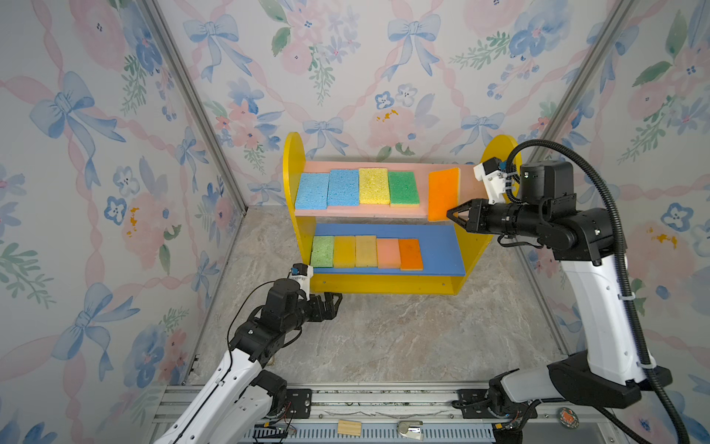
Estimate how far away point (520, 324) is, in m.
0.903
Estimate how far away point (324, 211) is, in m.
0.656
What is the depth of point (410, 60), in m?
0.826
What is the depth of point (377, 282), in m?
0.984
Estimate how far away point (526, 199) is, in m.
0.455
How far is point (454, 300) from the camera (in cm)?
95.6
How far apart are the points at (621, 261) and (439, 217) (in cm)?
31.4
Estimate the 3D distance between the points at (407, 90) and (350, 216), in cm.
51.6
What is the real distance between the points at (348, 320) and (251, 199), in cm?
71.3
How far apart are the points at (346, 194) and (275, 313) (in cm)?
31.4
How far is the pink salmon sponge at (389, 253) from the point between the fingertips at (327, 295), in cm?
23.6
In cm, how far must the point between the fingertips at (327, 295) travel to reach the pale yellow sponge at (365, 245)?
21.3
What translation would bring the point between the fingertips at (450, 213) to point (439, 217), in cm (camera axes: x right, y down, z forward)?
-2.3, 0.8, 0.5
